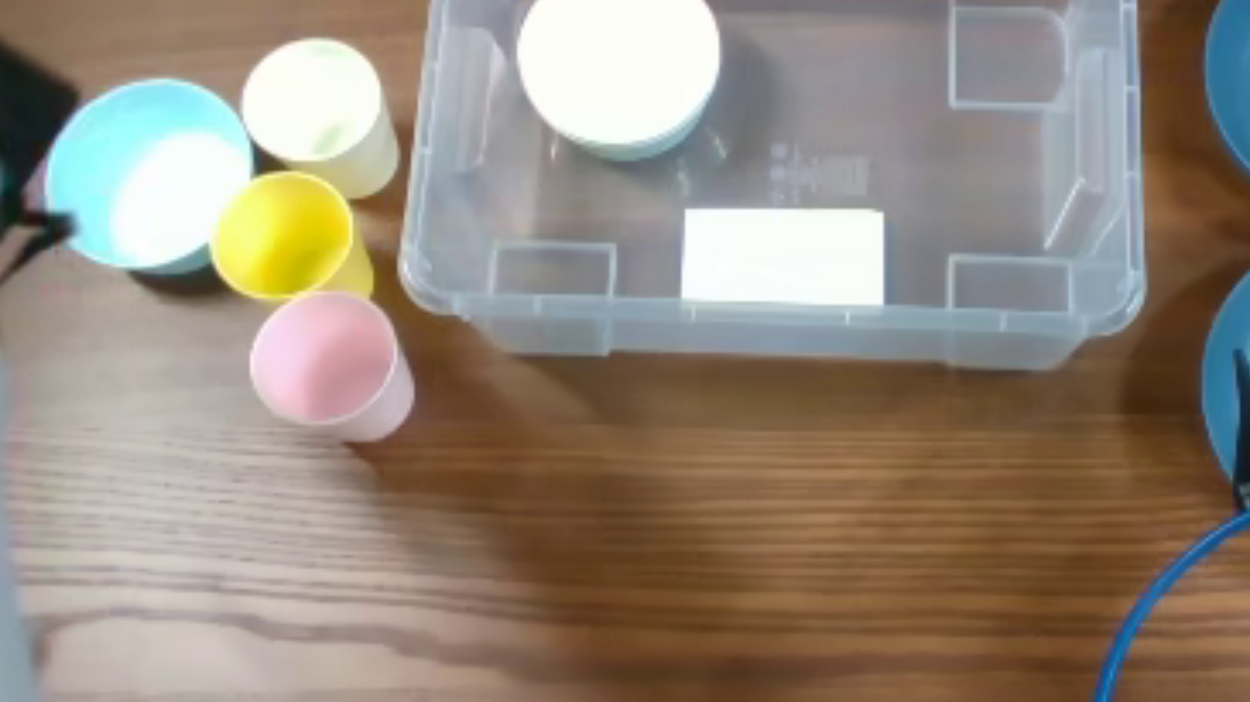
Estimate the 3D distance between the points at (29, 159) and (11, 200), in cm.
1.8
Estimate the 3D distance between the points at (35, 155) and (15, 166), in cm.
0.9
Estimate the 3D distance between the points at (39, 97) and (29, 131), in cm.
1.4
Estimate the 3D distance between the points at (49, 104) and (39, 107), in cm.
0.4
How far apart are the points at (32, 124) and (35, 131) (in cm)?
0.3
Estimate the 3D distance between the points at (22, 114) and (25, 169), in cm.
2.2
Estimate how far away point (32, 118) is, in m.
0.625
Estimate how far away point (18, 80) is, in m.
0.620
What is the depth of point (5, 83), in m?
0.619
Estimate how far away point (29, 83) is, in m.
0.622
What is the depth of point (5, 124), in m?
0.622
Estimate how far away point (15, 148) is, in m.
0.625
